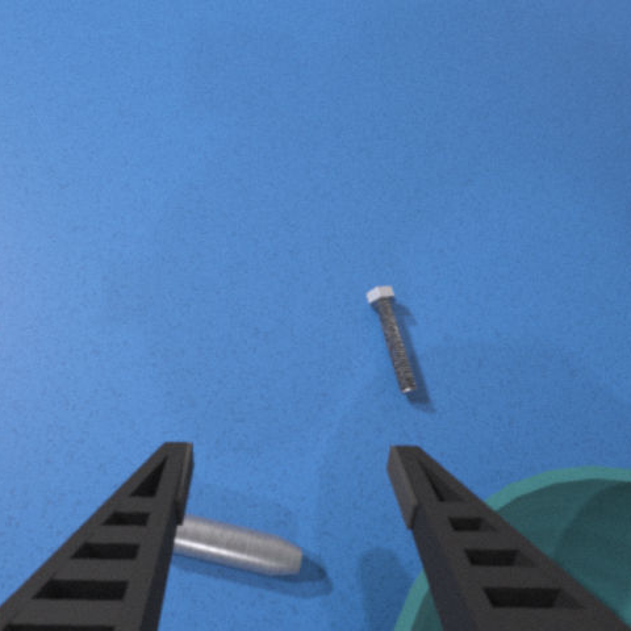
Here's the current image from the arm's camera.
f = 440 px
Give the lateral move that would center the gripper on the bolt seen at 392,337.
1: left 4.1 centimeters
2: right 4.1 centimeters
Answer: 2
Is the gripper pointing at the plug seen at 237,546 tightly enough, meaning within 3 centimeters?
1: No
2: Yes
Answer: 1
What horizontal-and-vertical displacement aligns the gripper with the spot at 623,23?
1: left 23.8 centimeters, down 11.7 centimeters
2: right 23.8 centimeters, up 11.7 centimeters
3: left 23.8 centimeters, up 11.7 centimeters
4: right 23.8 centimeters, down 11.7 centimeters
Answer: 2
Robot, how far are your fingertips from the spot at 299,383?
1: 3.6 centimeters
2: 6.6 centimeters
3: 1.1 centimeters
4: 1.9 centimeters
Answer: 2
If the gripper moves 5 centimeters in the direction it points, is it still short of the bolt seen at 392,337, or not?
1: Yes
2: No
Answer: 1
